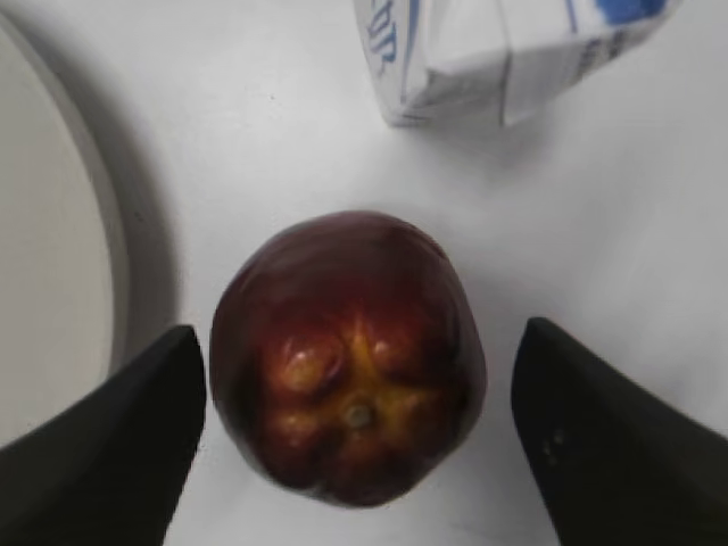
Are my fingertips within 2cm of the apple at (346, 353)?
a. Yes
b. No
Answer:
b. No
